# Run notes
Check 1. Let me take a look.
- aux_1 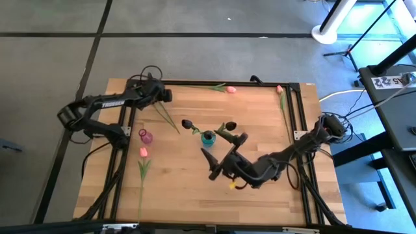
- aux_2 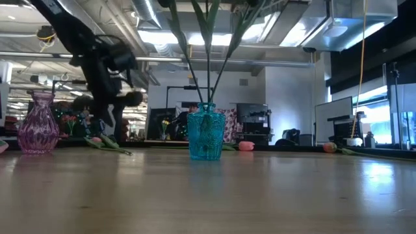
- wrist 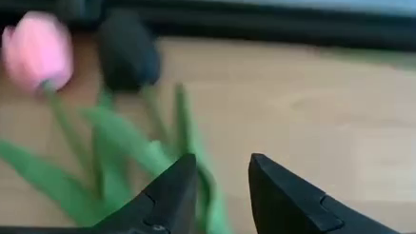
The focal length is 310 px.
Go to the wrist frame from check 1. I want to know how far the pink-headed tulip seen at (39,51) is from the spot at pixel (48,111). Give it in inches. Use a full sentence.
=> The pink-headed tulip seen at (39,51) and the spot at pixel (48,111) sit about 1.4 inches from each other.
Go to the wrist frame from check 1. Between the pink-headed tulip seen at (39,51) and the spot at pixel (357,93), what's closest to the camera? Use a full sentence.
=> The pink-headed tulip seen at (39,51) and the spot at pixel (357,93) differ in depth, and the closer of them is the pink-headed tulip seen at (39,51).
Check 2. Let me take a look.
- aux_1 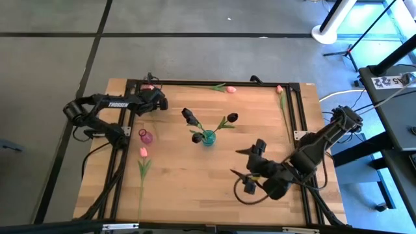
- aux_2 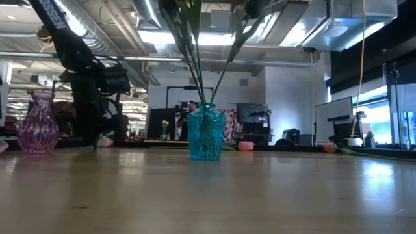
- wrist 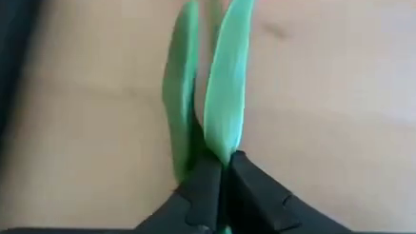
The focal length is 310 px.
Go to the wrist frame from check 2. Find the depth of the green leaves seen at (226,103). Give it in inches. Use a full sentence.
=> The distance from the camera to the green leaves seen at (226,103) is 4.3 inches.
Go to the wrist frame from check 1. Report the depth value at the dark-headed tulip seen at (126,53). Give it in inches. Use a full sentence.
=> The camera is separated from the dark-headed tulip seen at (126,53) by 7.2 inches.
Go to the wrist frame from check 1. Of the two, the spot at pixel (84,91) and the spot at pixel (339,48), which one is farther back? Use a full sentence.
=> In terms of distance to the camera, between the spot at pixel (84,91) and the spot at pixel (339,48) the larger belongs to the spot at pixel (339,48).
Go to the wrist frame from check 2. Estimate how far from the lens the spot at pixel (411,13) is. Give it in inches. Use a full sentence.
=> From the lens, the spot at pixel (411,13) is about 5.3 inches away.
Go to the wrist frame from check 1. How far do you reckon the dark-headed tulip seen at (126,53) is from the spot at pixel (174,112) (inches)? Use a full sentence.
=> The direct distance between the dark-headed tulip seen at (126,53) and the spot at pixel (174,112) works out to 1.8 inches.
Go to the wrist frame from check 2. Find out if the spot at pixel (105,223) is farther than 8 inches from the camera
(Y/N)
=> N
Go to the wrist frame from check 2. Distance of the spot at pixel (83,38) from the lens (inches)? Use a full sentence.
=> The spot at pixel (83,38) has a depth from the camera of 5.2 inches.
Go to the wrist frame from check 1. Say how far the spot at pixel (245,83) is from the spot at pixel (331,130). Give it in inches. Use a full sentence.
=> The estimated distance from the spot at pixel (331,130) to the spot at pixel (245,83) is 2.4 inches.
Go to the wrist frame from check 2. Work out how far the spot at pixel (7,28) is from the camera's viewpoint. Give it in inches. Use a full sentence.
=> The spot at pixel (7,28) sits 4.9 inches from the camera.
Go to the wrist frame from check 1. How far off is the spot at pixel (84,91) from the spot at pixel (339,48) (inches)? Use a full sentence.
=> A straight line from the spot at pixel (339,48) to the spot at pixel (84,91) would be 7.0 inches long.
